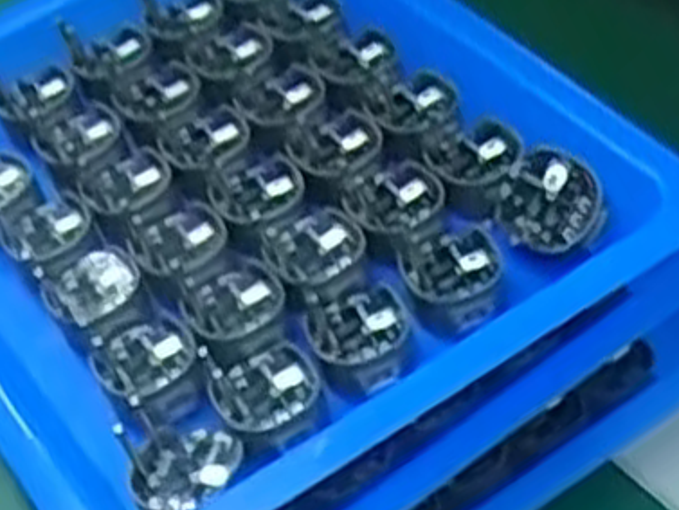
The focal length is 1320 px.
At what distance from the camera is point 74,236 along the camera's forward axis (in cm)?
36.8

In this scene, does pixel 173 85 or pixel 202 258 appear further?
pixel 173 85

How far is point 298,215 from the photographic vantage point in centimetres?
35.2

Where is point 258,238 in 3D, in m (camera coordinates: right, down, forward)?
(-0.021, -0.004, 0.346)

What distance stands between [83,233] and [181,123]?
42mm

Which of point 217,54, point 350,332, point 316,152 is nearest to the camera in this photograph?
point 350,332

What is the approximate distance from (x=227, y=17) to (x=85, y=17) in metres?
0.046

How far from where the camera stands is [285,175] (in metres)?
0.371

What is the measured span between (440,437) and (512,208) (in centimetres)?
6.2

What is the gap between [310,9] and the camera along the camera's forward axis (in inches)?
16.51

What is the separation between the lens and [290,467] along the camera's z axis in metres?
0.283

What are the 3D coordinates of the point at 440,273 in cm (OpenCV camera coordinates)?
(2.5, 0.5, 33.2)

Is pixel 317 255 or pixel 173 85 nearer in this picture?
pixel 317 255

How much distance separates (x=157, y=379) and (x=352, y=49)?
127mm

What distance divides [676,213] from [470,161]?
0.065 metres

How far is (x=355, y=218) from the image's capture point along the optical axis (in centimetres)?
34.9

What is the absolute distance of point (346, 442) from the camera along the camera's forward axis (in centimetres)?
28.8

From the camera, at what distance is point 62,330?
0.342m

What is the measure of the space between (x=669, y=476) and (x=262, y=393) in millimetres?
113

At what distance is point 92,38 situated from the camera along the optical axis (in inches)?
16.65

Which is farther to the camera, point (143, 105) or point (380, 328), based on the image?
point (143, 105)

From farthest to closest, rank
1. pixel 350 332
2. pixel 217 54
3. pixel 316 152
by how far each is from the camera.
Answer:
pixel 217 54 → pixel 316 152 → pixel 350 332

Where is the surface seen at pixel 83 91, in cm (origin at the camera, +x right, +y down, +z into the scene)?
(-7.9, -5.0, 41.6)
